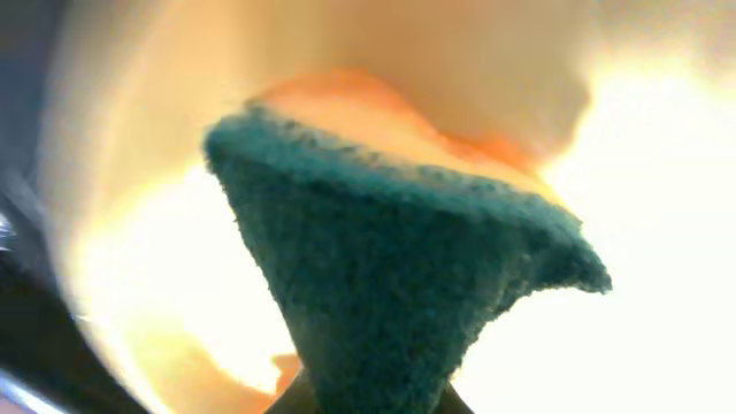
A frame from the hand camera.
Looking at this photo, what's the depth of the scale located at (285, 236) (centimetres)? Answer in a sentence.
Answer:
I can't see the scale here.
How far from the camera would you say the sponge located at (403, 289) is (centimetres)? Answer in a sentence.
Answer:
The sponge located at (403, 289) has a depth from the camera of 6 cm.
